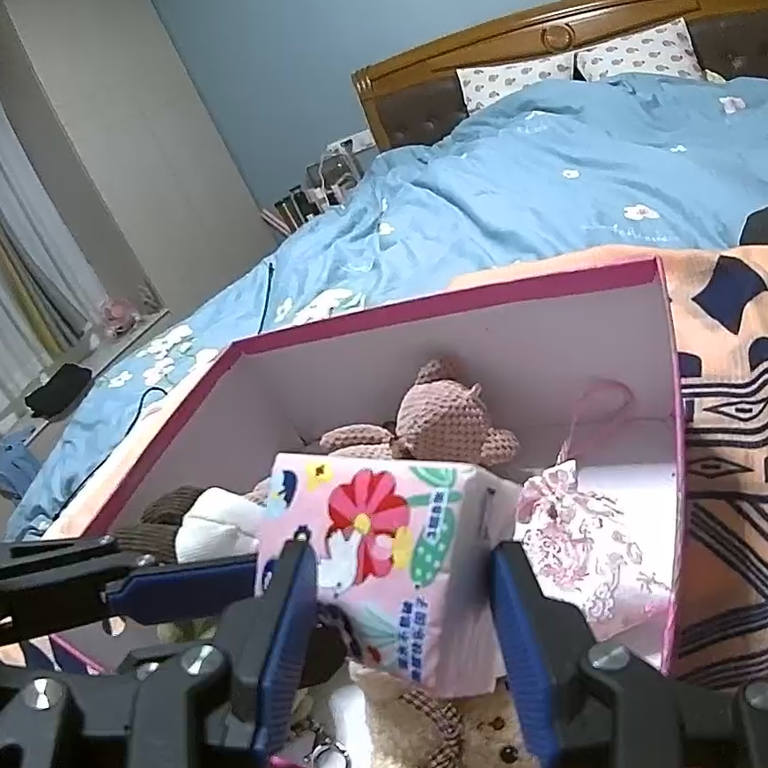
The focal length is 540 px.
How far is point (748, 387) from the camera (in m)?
0.27
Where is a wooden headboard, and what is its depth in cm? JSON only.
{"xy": [745, 21], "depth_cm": 111.5}
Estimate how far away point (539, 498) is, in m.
0.26
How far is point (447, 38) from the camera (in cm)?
170.1
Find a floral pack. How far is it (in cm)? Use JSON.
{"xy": [402, 538], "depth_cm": 12.1}
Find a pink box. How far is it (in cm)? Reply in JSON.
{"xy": [535, 339], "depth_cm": 28.5}
